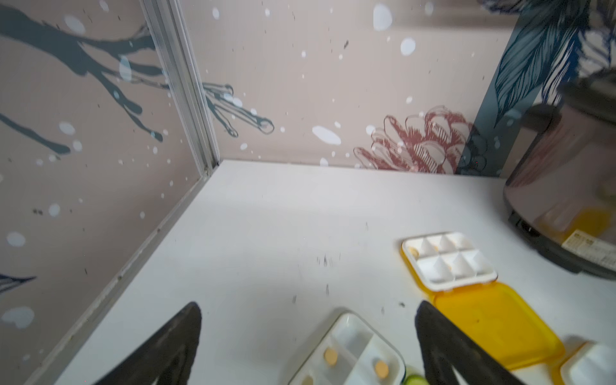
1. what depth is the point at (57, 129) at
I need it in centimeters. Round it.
The point at (57, 129) sits about 24cm away.
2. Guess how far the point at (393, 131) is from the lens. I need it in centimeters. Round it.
It's roughly 44cm from the lens.
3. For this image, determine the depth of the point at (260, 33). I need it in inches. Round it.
Somewhere near 15in.
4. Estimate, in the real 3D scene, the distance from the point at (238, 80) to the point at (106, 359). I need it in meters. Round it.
Looks like 0.41m.
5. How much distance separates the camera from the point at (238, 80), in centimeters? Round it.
42cm from the camera.
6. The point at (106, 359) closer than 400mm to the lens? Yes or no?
yes
